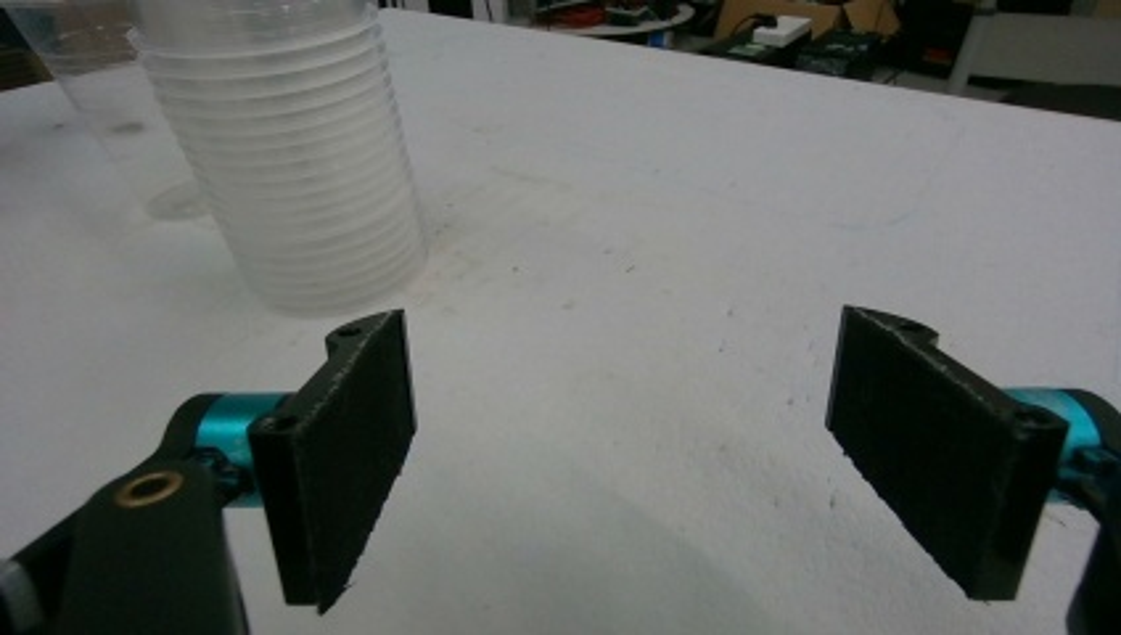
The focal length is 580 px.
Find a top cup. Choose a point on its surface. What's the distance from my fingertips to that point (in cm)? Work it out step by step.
Where the fingertips would meet: at (605, 350), depth ≈ 11.2 cm
Top cup: at (265, 27), depth ≈ 15.2 cm
Ahead = object depth − fingertip depth = 15.2 − 11.2 = 4.0 cm
Right of the fingertips ≈ -8.7 cm
Down from the fingertips ≈ -8.4 cm
Straight-line distance = √(ahead² + right² + down²) = √(4.0² + (-8.7)² + (-8.4)²) = 12.7 cm
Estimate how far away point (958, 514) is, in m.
0.07
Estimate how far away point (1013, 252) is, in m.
0.22
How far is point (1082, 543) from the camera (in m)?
0.13
